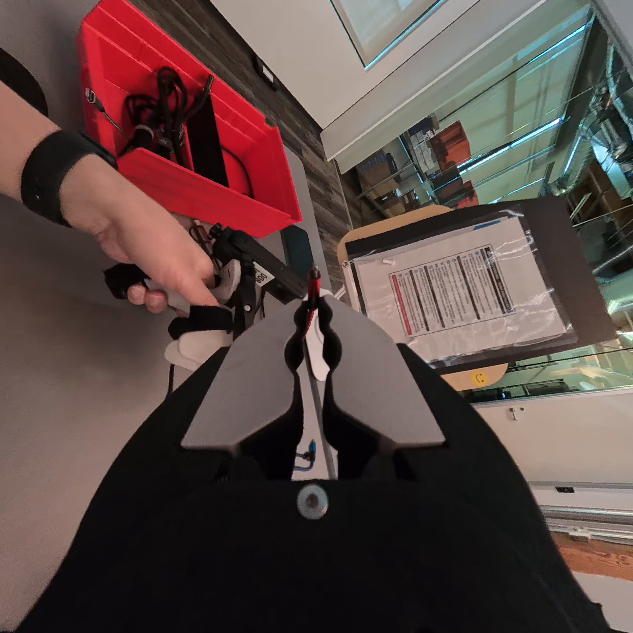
camera to the red bin near 205,192 distance pls
[A] 55.3cm
[B] 36.1cm
-> [B] 36.1cm
camera to the spot at 600,623 distance pls
[A] 2.8cm
[B] 4.0cm
-> [B] 4.0cm
camera to the spot at 140,20 distance pls
[A] 33.5cm
[B] 70.0cm
-> [A] 33.5cm
camera to the black board near 564,264 distance pls
[A] 25.4cm
[B] 91.2cm
[C] 172.9cm
[D] 48.1cm
-> [D] 48.1cm
camera to the spot at 437,28 distance pls
[A] 162.4cm
[B] 251.8cm
-> [B] 251.8cm
camera to the spot at 402,567 distance pls
[A] 4.2cm
[B] 7.1cm
[C] 2.5cm
[D] 1.5cm
-> [A] 4.2cm
What's the depth to the spot at 407,484?
[A] 2.6cm
[B] 5.3cm
[C] 1.3cm
-> [B] 5.3cm
The spot at 618,550 is how far from the camera?
[A] 113.3cm
[B] 69.4cm
[C] 42.5cm
[D] 185.0cm
-> [D] 185.0cm
